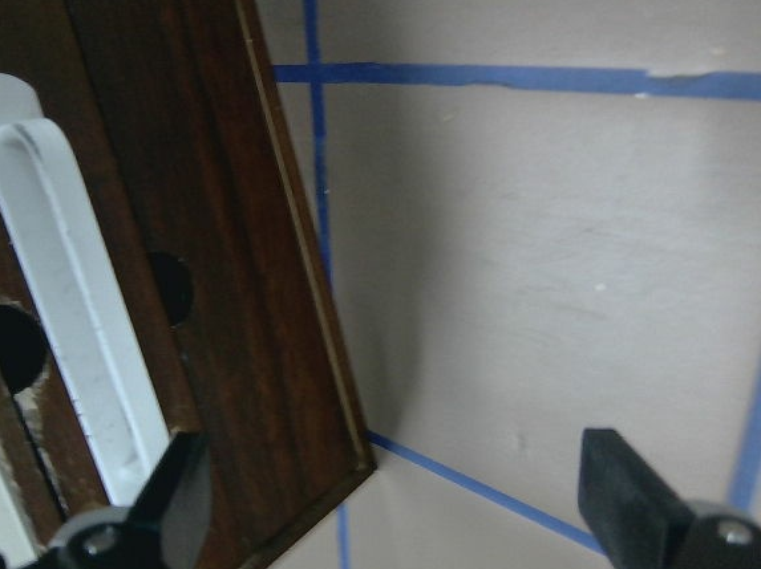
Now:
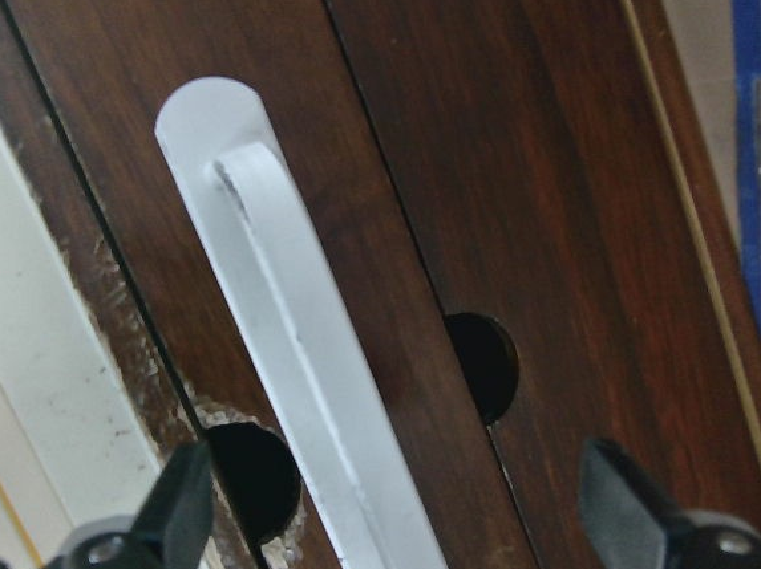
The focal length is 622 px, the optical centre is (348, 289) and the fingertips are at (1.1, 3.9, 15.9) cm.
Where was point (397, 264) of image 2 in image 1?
[119, 214]
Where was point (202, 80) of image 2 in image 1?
out of view
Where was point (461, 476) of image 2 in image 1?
[155, 356]
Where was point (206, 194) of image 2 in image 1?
out of view
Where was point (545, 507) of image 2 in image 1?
[208, 381]
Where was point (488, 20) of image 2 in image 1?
[180, 79]
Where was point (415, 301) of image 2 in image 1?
[129, 239]
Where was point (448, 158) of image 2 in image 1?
[153, 155]
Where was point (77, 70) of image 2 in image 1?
out of view
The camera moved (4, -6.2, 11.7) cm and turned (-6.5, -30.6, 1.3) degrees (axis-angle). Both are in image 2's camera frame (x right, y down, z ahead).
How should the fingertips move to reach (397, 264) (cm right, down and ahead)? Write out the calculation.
Same point in image 1: (119, 214)
Lens distortion: small
Corrected for the turn = (119, 214) rotated by (6.5, 30.6, -1.3) degrees = (459, 146)
Disparity in y = 146 − 264 = -118 px
Pixels from centre = 146 − 289 = -143 px
Depth = (focal length × move down − pixels from centre × move ahead) / disparity = (622 × (-6.2) − (-143) × 11.7) / (-118) = (-3856.4 − (-1673.1)) / (-118) = -2183.3 / (-118) = 18.5 cm
Right of the camera = (x − centre x) × depth / focal length = (397 − 348) × 18.5 / 622 = 1.5 cm
Down from the camera = (y − centre y) × depth / focal length = (264 − 289) × 18.5 / 622 = -0.7 cm
Offset = (right, down, depth) − fingertips = (1.5, -0.7, 18.5) − (1.1, 3.9, 15.9) = (0.4, -4.6, 2.6) cm
Would the fingertips close on that exact spot? no
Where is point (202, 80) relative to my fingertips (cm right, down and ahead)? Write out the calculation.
Same point in image 1: out of view, so can't triangulate
Depth ≈ 16.7 cm
Right of the camera = (x − centre x) × depth / focal length = (202 − 348) × 16.7 / 622 = -3.9 cm
Down from the camera = (y − centre y) × depth / focal length = (80 − 289) × 16.7 / 622 = -5.6 cm
Offset = (right, down, depth) − fingertips = (-3.9, -5.6, 16.7) − (1.1, 3.9, 15.9) = (-5.0, -9.5, 0.8) cm
Would the fingertips close on that exact spot? no
